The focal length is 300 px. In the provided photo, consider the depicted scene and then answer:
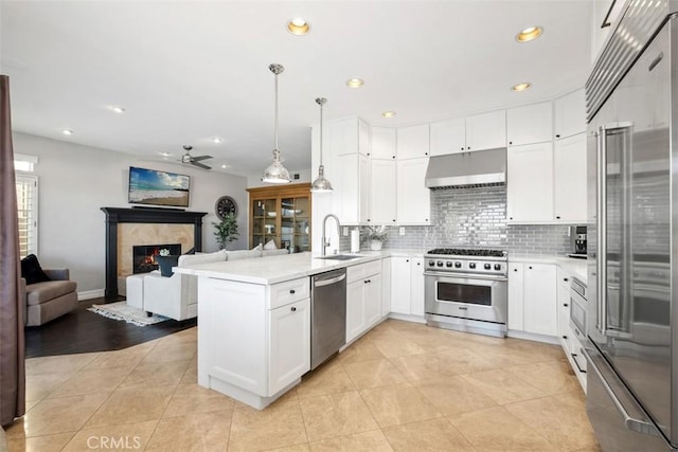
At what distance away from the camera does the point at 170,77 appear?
9.57ft

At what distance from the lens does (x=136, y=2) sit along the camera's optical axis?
194 cm

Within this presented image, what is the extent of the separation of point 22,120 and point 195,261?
125 inches

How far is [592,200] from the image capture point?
4.95 feet

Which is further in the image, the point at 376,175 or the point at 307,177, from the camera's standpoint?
the point at 307,177

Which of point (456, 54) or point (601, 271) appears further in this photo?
point (456, 54)

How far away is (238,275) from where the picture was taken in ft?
6.92

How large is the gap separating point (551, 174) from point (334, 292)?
2.82 metres

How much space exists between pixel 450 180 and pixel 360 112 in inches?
55.8

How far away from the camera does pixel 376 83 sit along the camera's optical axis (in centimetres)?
300

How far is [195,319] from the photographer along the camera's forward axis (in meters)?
4.17

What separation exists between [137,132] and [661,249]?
5.67m

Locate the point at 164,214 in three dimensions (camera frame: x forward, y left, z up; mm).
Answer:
(6434, 3737, 250)

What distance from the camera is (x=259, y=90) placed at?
3.17 m

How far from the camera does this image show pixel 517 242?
12.7ft

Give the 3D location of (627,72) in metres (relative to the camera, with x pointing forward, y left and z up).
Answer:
(1.14, -1.09, 0.58)

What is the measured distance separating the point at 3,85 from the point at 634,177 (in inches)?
129

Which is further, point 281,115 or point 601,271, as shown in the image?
point 281,115

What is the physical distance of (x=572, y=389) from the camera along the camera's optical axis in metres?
2.38

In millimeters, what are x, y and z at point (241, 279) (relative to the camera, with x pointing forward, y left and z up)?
(2129, 695, -383)

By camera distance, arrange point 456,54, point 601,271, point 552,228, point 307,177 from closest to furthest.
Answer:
point 601,271 < point 456,54 < point 552,228 < point 307,177

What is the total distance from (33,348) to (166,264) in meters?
1.48

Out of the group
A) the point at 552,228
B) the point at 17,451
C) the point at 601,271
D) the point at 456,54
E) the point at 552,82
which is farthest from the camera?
the point at 552,228
